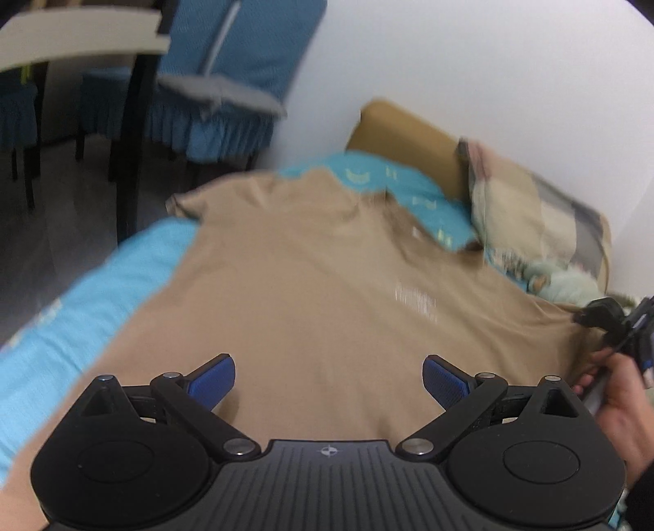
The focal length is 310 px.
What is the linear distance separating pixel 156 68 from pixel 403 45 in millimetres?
815

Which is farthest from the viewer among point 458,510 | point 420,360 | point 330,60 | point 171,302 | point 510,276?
point 330,60

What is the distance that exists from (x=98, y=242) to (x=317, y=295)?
2.719 ft

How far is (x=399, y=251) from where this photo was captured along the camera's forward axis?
1.431 feet

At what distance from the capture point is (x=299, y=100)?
1.032 meters

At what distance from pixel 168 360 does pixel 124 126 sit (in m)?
0.630

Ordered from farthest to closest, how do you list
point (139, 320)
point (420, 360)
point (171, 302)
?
1. point (420, 360)
2. point (171, 302)
3. point (139, 320)

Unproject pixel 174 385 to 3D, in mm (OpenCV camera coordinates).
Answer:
(-48, 32, 82)

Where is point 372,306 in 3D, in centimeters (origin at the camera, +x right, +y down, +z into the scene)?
(4.4, 2.4, 31.7)

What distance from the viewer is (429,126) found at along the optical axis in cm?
87.6

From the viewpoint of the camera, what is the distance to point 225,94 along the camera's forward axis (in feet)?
2.428

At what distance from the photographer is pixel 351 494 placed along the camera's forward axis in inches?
1.85

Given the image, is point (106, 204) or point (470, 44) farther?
point (106, 204)

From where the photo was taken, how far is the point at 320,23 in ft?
2.763

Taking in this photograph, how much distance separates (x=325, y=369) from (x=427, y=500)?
0.198 meters

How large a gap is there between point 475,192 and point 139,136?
859 millimetres

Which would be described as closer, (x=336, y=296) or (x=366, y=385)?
(x=366, y=385)

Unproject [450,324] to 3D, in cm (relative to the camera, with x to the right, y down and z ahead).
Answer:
(14.4, 5.0, 34.6)

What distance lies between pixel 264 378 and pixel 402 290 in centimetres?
21.1

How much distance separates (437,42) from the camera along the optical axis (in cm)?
76.3

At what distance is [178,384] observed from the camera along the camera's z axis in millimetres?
89

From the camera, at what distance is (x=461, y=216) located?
2.537 ft
